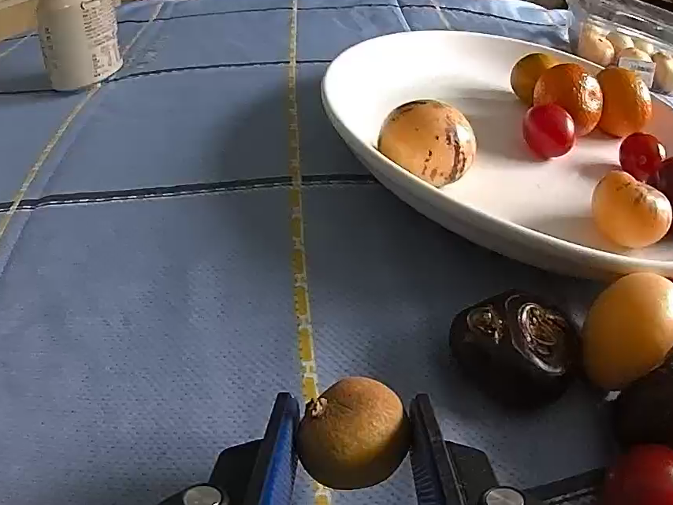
- When you look at this picture and think about how far things are from the camera, which would you say is nearer, the small brown fruit at x=354, y=432 or the white oval plate at x=516, y=206?
= small brown fruit
- Which has the lower depth value, the red tomato at x=652, y=479 or the white can at x=74, y=6?
= red tomato
- open gripper how much for the small brown fruit at x=354, y=432? [centimetres] Leave out the unit.
= 2.8
